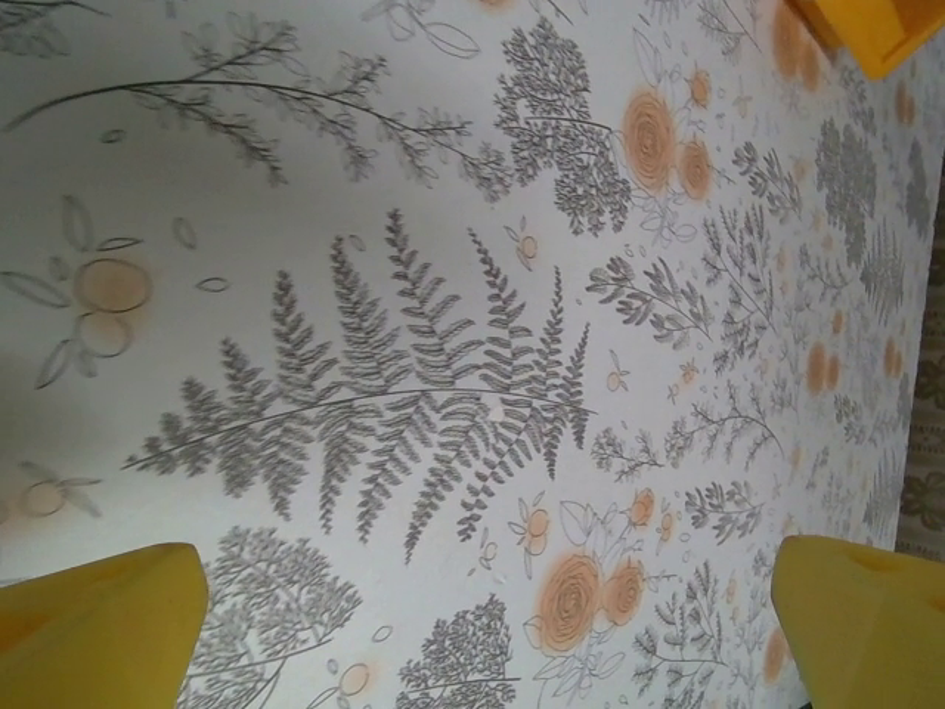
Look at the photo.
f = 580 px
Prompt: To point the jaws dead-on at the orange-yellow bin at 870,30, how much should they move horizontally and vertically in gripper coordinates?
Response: right: 22.0 cm, up: 9.7 cm

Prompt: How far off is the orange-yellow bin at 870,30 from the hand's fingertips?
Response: 38.7 cm

